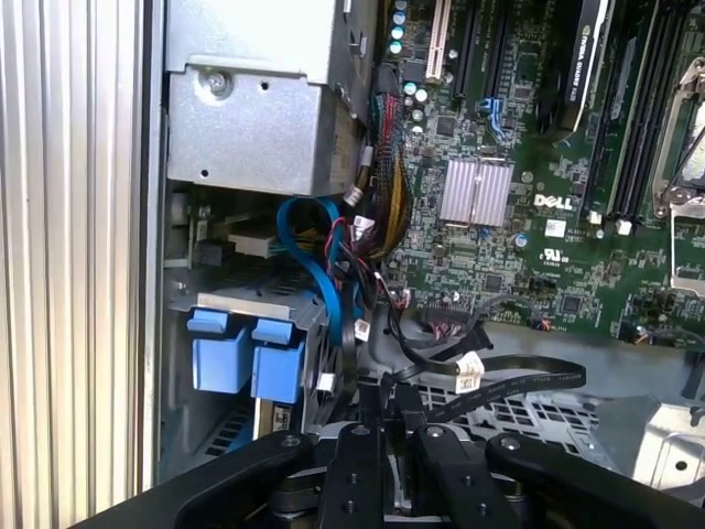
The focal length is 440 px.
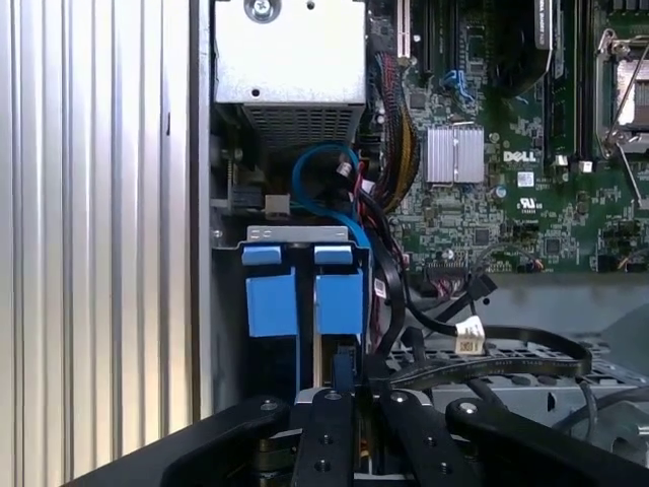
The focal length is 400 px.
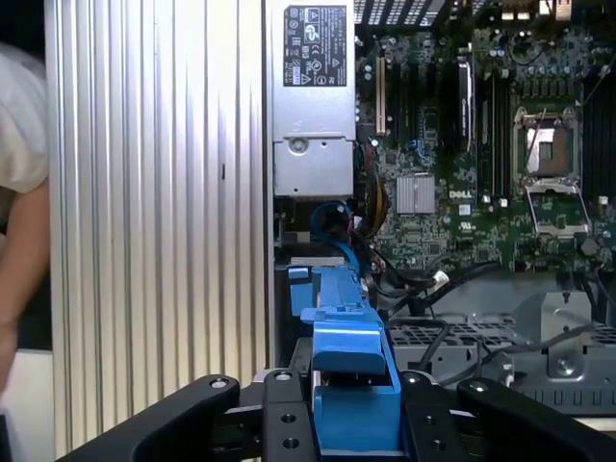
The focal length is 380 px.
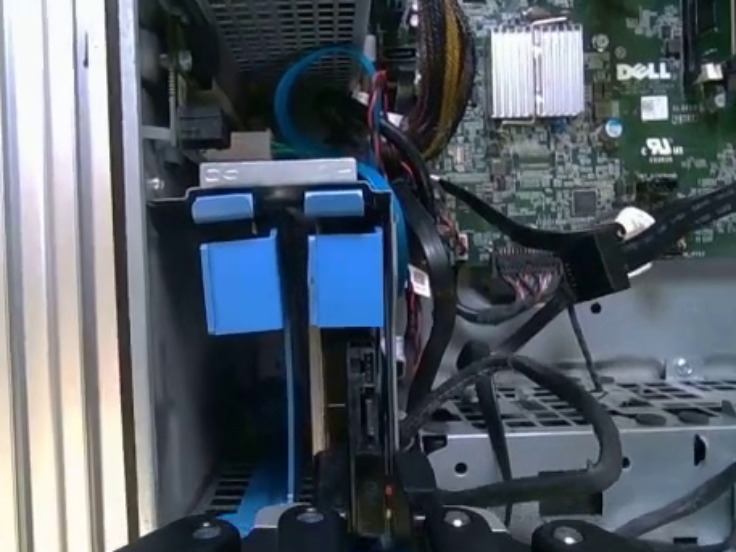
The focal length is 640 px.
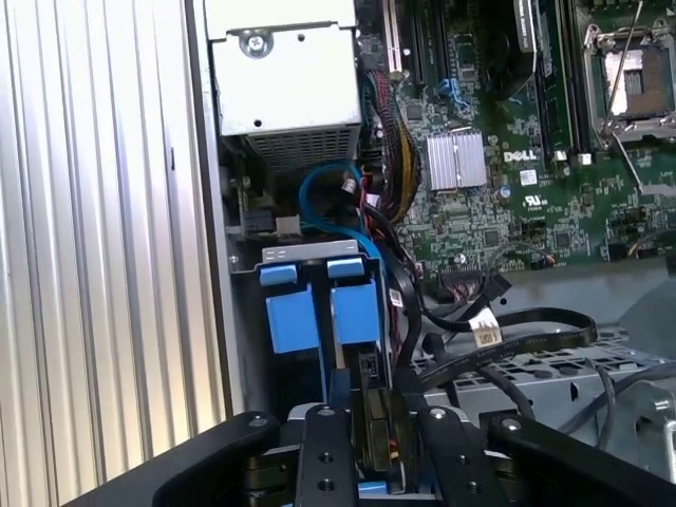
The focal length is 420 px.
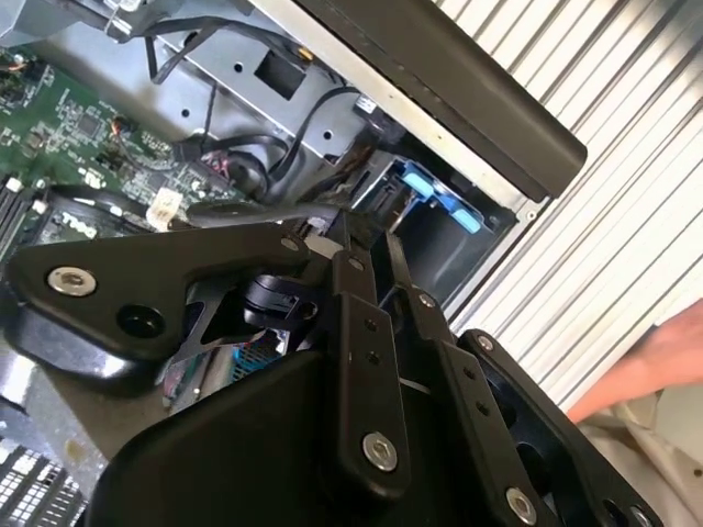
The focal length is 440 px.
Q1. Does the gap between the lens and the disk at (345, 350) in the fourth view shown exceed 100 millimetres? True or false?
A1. True.

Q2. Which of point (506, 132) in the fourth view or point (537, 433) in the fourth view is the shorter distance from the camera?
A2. Point (537, 433) in the fourth view.

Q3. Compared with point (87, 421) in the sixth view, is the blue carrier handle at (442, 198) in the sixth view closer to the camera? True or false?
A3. False.

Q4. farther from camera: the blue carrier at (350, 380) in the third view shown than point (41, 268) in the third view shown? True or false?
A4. False.

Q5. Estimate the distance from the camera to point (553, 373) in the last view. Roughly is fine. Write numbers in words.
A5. Four hundred fifty-six millimetres.

